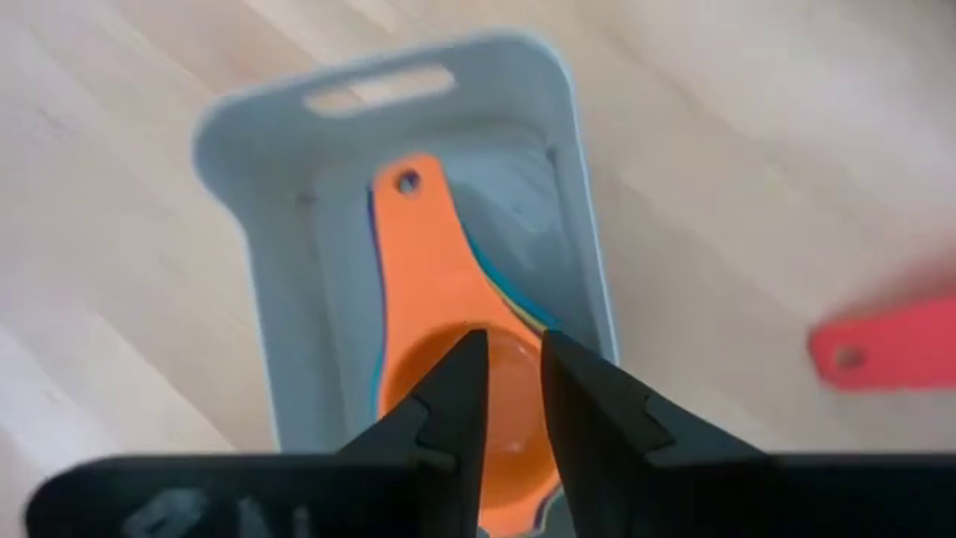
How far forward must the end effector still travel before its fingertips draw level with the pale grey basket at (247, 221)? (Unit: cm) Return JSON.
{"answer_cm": 9.5}
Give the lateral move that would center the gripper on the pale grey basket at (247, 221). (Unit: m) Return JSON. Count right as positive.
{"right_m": -0.103}
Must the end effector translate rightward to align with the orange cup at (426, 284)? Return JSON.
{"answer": false}
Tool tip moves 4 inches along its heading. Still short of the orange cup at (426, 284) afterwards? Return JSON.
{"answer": false}
